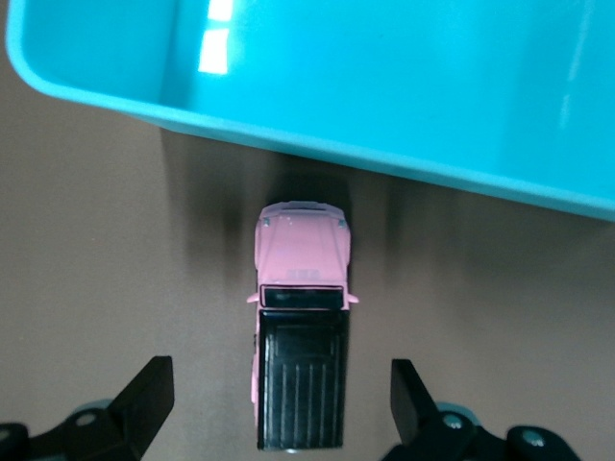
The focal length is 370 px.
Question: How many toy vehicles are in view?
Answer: There is one toy vehicle.

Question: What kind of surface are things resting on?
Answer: A plain, greyish-brown flat surface.

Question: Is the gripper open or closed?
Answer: The gripper is open.

